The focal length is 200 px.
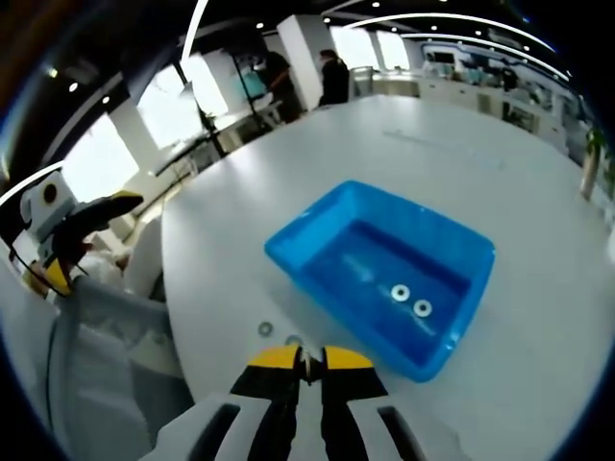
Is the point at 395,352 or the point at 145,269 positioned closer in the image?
the point at 395,352

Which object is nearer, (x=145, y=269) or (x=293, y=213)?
(x=293, y=213)

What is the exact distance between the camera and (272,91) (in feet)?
6.01

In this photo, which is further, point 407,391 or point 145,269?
point 145,269

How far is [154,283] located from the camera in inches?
29.94

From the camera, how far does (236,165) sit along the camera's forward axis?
0.54 metres

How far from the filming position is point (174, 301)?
24.6 centimetres

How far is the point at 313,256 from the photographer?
8.82 inches

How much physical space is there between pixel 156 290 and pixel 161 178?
3.43m

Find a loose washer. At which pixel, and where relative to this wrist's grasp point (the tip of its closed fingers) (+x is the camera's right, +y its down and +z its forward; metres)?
(266, 329), offset (-0.046, 0.018, 0.060)

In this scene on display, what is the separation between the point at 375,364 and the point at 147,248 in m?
1.07

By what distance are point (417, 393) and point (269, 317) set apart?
0.15 metres

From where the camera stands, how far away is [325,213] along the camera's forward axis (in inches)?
8.23

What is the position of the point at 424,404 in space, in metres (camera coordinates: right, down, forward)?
(0.087, 0.120, 0.102)

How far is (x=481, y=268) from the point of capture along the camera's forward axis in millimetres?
112

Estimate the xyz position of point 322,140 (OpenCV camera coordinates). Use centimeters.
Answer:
(3.4, -28.0, 47.8)

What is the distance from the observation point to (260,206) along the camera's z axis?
13.10 inches

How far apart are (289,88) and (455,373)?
9.294ft
